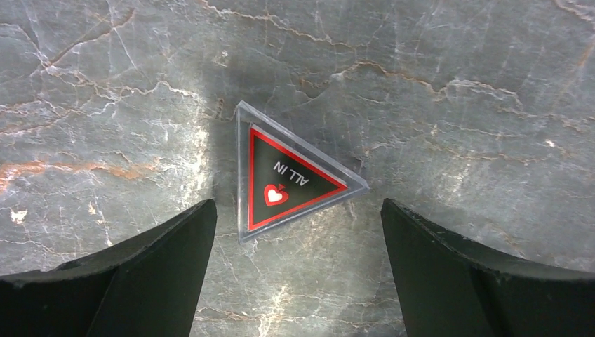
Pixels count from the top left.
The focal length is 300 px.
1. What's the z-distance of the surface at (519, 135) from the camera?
It's about 146 mm away.
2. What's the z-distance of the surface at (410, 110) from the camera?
It's about 139 mm away.
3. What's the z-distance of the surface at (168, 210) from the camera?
It's about 157 mm away.
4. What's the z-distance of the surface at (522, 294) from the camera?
It's about 55 mm away.
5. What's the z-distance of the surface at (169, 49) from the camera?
It's about 125 mm away.
